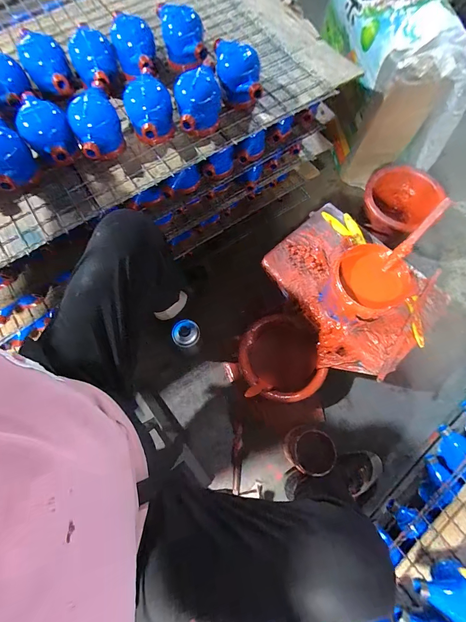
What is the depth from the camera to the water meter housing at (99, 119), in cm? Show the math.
Opposite edges: (81, 92), (112, 159)
True size across the line of sight ≈ 13.7 cm
Size in pixels = √((112 − 81)² + (159 − 92)²) = 74 px
Focal length ≈ 290 px
Depth = focal length × true size ÷ size in pixels = 290 × 13.7 ÷ 74 = 53.7 cm
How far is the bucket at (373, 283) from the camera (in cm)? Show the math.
Opposite edges: (321, 292), (415, 292)
True size across the line of sight ≈ 20.3 cm
Size in pixels = 415 − 321 = 94 px
Depth = focal length × true size ÷ size in pixels = 290 × 20.3 ÷ 94 = 62.6 cm
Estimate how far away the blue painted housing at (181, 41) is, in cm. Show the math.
Opposite edges: (173, 3), (190, 69)
True size across the line of sight ≈ 15.8 cm
Size in pixels = √((190 − 173)² + (69 − 3)²) = 68 px
Depth = focal length × true size ÷ size in pixels = 290 × 15.8 ÷ 68 = 67.4 cm
